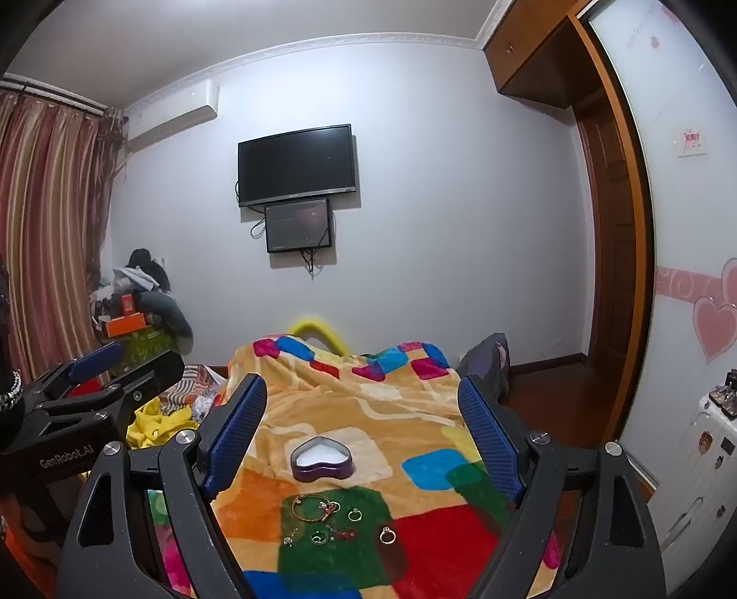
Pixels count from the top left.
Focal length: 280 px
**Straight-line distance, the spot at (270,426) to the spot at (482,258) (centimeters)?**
Just about 157.6 cm.

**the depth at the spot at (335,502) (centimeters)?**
Around 33.6 cm.

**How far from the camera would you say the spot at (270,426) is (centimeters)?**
Looks like 55.0 cm.

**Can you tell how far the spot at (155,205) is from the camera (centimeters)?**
That's 164.8 cm.

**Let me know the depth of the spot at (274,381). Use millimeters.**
The depth is 832 mm.

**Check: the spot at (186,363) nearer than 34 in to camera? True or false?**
false

